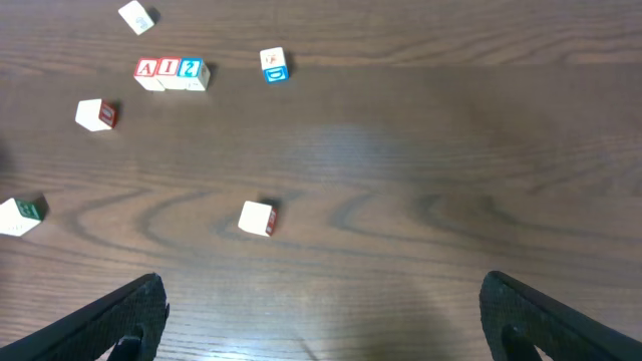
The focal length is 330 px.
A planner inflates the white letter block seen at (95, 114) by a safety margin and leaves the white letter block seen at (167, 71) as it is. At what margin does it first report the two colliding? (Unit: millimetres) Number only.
73

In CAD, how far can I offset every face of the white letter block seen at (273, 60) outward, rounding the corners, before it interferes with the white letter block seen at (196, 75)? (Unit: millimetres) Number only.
75

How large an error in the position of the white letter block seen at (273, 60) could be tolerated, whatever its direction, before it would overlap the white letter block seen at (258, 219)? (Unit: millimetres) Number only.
171

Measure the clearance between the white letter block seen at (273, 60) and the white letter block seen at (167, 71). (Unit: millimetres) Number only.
107

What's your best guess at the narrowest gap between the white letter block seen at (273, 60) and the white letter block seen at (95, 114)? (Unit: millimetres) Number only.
210

